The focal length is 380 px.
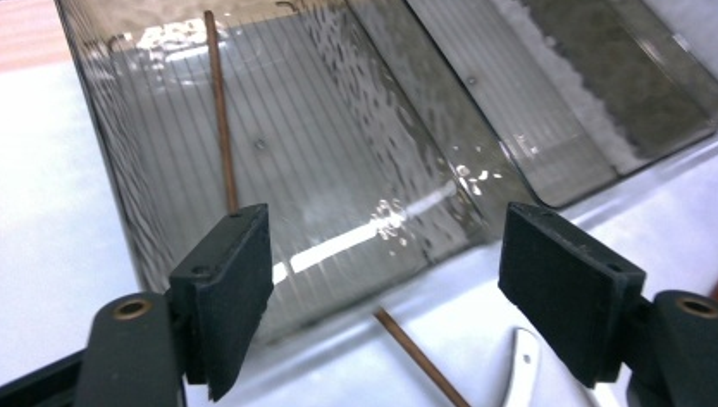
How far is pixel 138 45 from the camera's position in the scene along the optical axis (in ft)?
0.916

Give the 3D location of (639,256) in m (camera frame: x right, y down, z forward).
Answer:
(0.214, 0.040, 0.282)

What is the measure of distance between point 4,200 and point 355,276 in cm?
21.8

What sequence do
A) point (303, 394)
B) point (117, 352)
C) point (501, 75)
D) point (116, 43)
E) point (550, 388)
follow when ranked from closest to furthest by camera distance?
1. point (117, 352)
2. point (303, 394)
3. point (550, 388)
4. point (116, 43)
5. point (501, 75)

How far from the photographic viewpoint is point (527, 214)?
3.56 inches

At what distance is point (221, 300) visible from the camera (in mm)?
69

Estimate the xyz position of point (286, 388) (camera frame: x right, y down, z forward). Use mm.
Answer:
(-41, 105, 210)

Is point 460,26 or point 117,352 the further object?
point 460,26

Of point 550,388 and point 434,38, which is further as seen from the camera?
point 434,38

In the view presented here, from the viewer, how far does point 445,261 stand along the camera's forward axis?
0.255 m

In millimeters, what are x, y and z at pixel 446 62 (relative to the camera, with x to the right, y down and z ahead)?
(53, -84, 223)

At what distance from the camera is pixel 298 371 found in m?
0.215

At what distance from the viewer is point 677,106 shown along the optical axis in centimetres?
25.2

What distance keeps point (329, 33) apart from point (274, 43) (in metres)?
0.045

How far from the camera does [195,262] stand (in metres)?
0.072

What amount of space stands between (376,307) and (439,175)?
10.5cm

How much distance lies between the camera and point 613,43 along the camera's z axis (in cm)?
27.6

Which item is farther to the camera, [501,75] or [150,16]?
[501,75]

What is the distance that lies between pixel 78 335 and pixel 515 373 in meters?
0.251

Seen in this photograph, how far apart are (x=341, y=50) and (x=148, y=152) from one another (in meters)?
0.163

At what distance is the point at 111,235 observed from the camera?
226mm

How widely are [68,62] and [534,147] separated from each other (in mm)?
359

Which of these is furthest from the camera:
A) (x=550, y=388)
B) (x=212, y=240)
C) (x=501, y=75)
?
(x=501, y=75)
